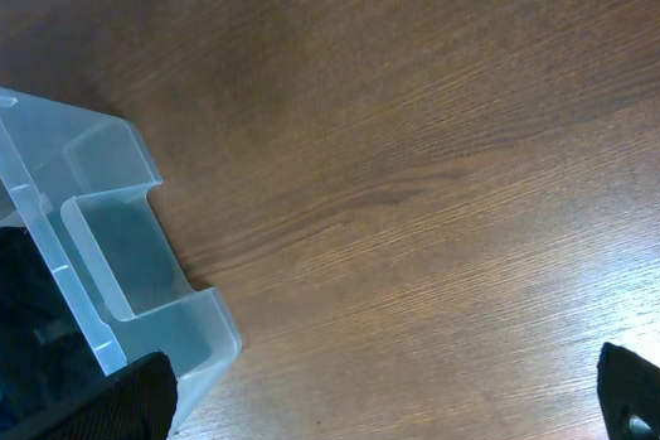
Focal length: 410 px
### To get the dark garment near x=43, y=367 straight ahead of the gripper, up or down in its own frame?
down

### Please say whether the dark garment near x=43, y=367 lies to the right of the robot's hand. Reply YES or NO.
NO

